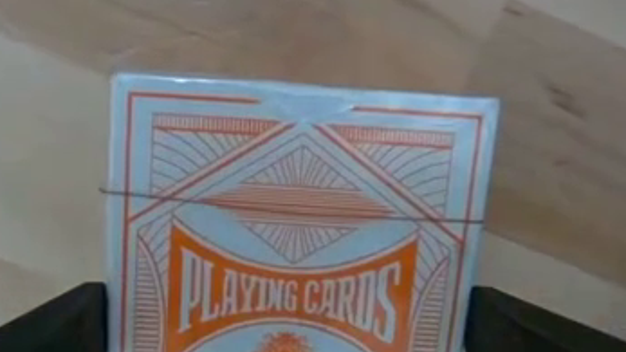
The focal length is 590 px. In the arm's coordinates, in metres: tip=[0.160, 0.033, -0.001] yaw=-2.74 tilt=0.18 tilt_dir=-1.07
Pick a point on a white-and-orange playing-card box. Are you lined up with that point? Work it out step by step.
White-and-orange playing-card box: pixel (298, 190)
Spot straight below the gripper: (290, 307)
Error right in the image ≈ 0.001 m
Error up in the image ≈ 0.022 m
Image right, in the arm's axes = (cos(yaw), sin(yaw)) = (cos(-2.74), sin(-2.74)) = (-0.920, -0.391)
Image up, in the arm's axes = (-sin(yaw), cos(yaw)) = (0.391, -0.920)
Move = error right × image right + error up × image up = 0.001 × (-0.920, -0.391) + 0.022 × (0.391, -0.920) = (0.008, -0.021) m
New position = tip + move = (0.160, 0.033) + (0.008, -0.021) = (0.168, 0.012) m
Length of the move = √(0.008² + (-0.021)²) = 0.022 m
Lined up (within 0.02 m)? 0.022 ≥ 0.02, so no
